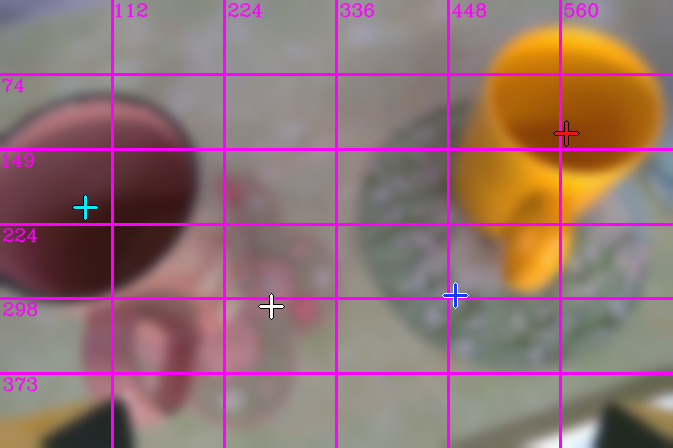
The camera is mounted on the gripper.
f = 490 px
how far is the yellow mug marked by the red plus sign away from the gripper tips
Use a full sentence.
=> The yellow mug marked by the red plus sign is 0.249 meters away.
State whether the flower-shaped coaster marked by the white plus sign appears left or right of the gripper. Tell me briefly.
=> Confirmed: left.
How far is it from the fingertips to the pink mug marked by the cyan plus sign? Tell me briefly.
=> 0.200 meters.
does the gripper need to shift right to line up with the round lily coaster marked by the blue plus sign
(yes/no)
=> Yes
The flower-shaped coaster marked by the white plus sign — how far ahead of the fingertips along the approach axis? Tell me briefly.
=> Approximately 0.163 meters.
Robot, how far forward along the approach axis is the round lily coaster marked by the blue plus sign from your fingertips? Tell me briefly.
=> Approx. 0.170 meters.
